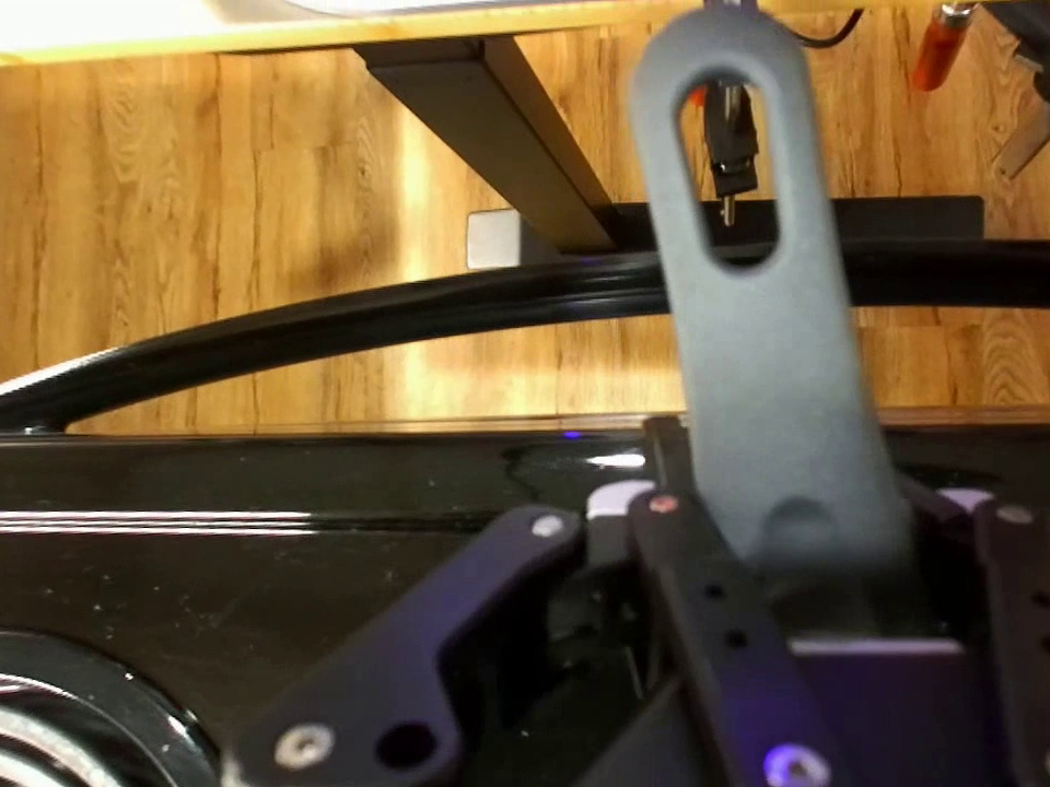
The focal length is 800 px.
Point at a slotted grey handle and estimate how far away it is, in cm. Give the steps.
Location: (791, 462)
Endpoints: (676, 321), (844, 282)
Apparent size = √((844 - 676)² + (321 - 282)²) = 172 px
True size ≈ 2.8 cm
Depth = focal length · true size / apparent size = 800 · 2.8 / 172 = 13.0 cm
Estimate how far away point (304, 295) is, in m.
1.23
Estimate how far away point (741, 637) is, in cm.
9.0
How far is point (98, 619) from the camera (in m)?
0.24
